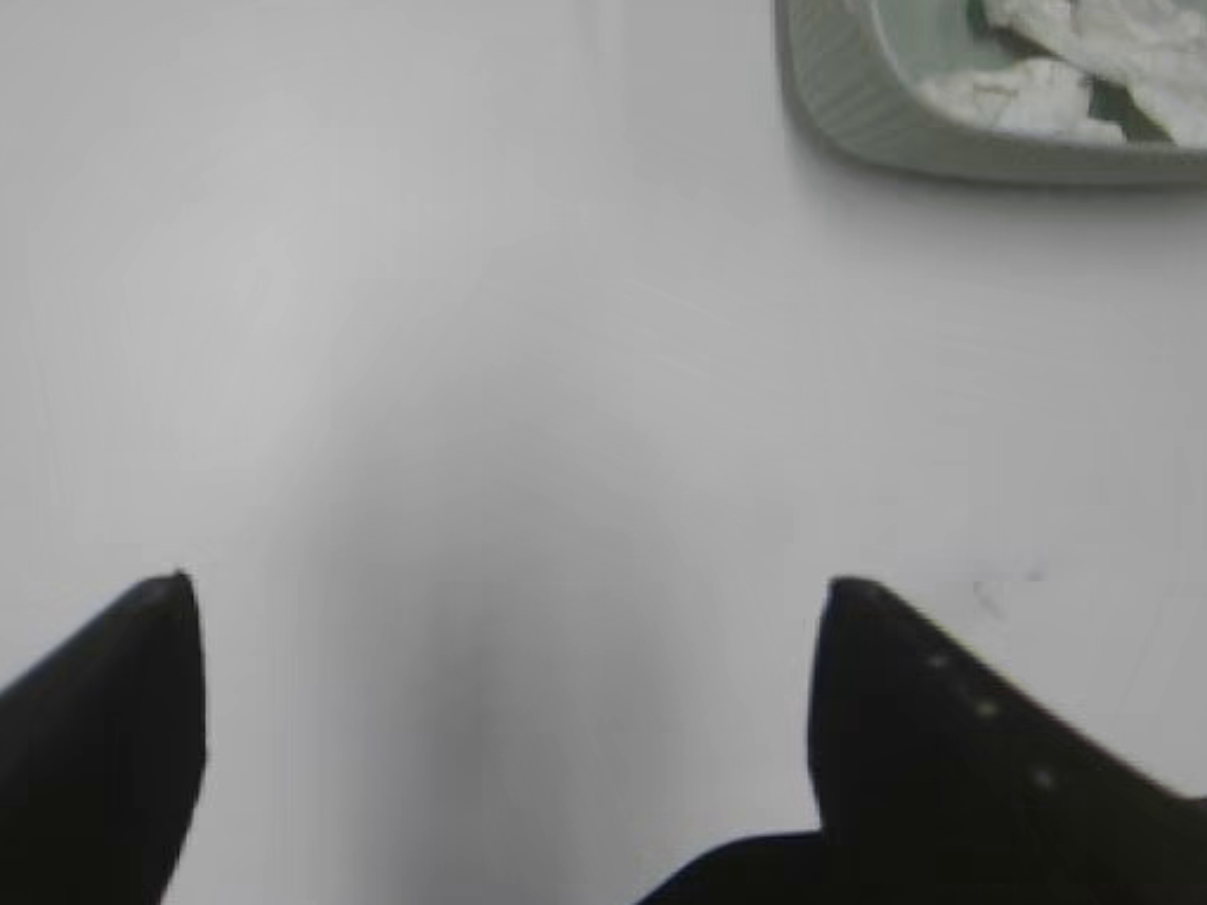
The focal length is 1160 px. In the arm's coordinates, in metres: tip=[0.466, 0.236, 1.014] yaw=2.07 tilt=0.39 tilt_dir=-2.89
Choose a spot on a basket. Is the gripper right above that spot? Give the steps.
Basket: at (818, 38)
Going straight down, the gripper lands at: (419, 475)
Error right in the image ≈ 0.119 m
Error up in the image ≈ 0.135 m
Image right, in the arm's axes = (cos(yaw), sin(yaw)) = (cos(2.07), sin(2.07)) = (-0.479, 0.878)
Image up, in the arm's axes = (-sin(yaw), cos(yaw)) = (-0.878, -0.479)
Move = error right * image right + error up * image up = 0.119 * (-0.479, 0.878) + 0.135 * (-0.878, -0.479) = (-0.176, 0.040) m
Target = tip + move = (0.466, 0.236) + (-0.176, 0.040) = (0.290, 0.276) m
Length of the move = sqrt((-0.176)^2 + 0.040^2) = 0.180 m
Lined up (within 0.02 m)? 0.180 >= 0.02, so no
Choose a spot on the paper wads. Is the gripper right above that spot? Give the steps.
Paper wads: at (1097, 29)
Going straight down, the gripper lands at: (419, 475)
Error right in the image ≈ 0.215 m
Error up in the image ≈ 0.145 m
Image right, in the arm's axes = (cos(yaw), sin(yaw)) = (cos(2.07), sin(2.07)) = (-0.479, 0.878)
Image up, in the arm's axes = (-sin(yaw), cos(yaw)) = (-0.878, -0.479)
Move = error right * image right + error up * image up = 0.215 * (-0.479, 0.878) + 0.145 * (-0.878, -0.479) = (-0.230, 0.119) m
Target = tip + move = (0.466, 0.236) + (-0.230, 0.119) = (0.236, 0.355) m
Length of the move = sqrt((-0.230)^2 + 0.119^2) = 0.259 m
Lined up (within 0.02 m)? 0.259 >= 0.02, so no
